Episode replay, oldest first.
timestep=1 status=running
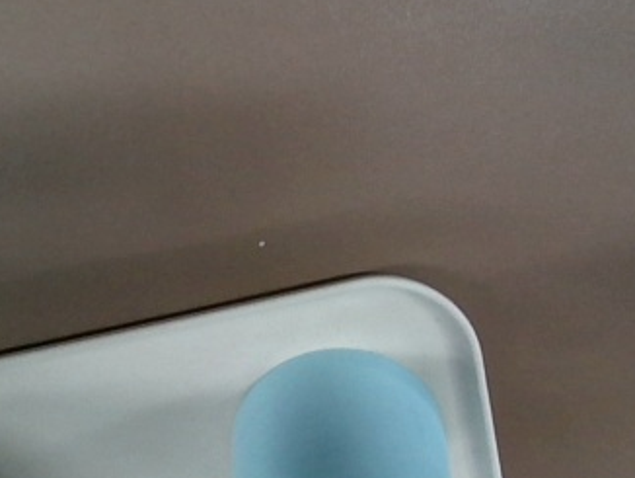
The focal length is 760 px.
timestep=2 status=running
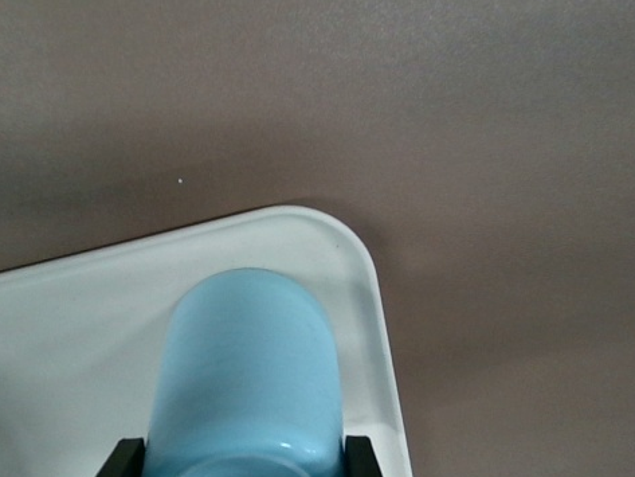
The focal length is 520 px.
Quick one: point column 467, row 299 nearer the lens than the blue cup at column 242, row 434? no
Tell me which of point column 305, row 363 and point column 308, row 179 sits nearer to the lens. I'd say point column 305, row 363.
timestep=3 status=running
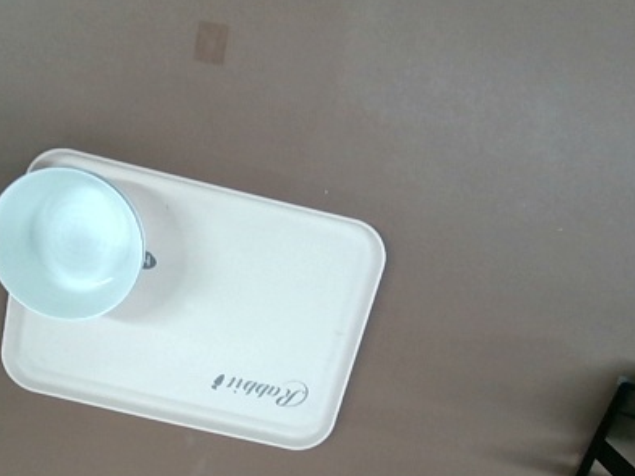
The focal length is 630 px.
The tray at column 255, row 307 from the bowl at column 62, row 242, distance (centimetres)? Around 17.3 cm, point to point.
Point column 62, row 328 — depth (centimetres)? 53.3 cm from the camera.
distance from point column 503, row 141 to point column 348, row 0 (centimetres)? Straight line: 16.9 cm.
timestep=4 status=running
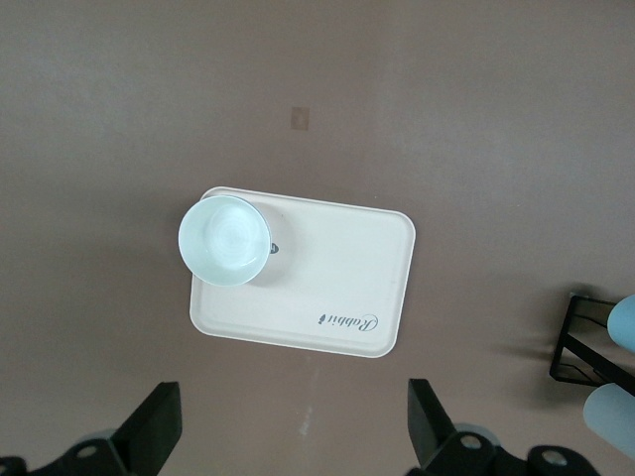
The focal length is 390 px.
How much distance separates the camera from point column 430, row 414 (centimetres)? Somewhere near 12.2 cm.
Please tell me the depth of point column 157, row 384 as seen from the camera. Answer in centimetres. Roughly 59.9 cm.
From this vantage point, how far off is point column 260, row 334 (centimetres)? 58.0 cm.
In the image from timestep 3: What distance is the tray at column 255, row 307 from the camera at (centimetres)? The camera is 54.7 cm from the tray at column 255, row 307.
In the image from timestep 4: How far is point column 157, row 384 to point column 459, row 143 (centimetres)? I get 57.7 cm.
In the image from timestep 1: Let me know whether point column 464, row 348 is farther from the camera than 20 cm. yes
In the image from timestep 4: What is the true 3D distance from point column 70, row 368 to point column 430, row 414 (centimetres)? It comes to 65.6 cm.
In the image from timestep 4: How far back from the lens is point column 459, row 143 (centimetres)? 52.7 cm.
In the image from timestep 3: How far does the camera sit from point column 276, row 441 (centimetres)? About 57.3 cm.
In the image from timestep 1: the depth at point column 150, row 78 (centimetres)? I'd estimate 23.8 cm.
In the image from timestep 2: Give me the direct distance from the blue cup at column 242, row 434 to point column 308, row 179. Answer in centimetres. They're about 10.3 cm apart.
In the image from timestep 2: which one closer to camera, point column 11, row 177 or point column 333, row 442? Point column 333, row 442, by the look of it.
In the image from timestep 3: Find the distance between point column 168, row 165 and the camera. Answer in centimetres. Approximately 51.7 cm.
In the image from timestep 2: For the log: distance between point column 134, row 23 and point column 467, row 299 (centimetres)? About 16.5 cm.
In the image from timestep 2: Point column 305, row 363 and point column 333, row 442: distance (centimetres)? Approximately 2.8 cm.
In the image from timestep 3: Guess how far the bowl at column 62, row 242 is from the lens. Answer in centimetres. About 49.8 cm from the camera.
